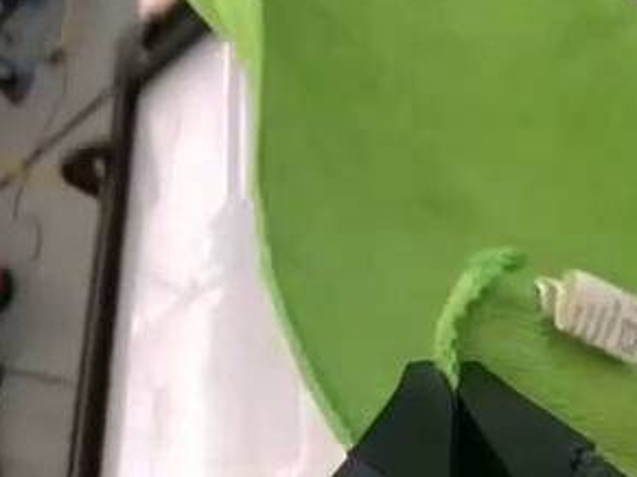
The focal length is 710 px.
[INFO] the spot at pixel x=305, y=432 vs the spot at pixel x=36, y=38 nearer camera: the spot at pixel x=305, y=432
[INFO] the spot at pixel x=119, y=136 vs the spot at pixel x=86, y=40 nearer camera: the spot at pixel x=119, y=136
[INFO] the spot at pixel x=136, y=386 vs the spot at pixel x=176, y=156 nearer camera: the spot at pixel x=136, y=386
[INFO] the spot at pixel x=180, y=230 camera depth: 23 inches
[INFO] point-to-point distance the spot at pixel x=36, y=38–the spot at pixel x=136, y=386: 159 inches
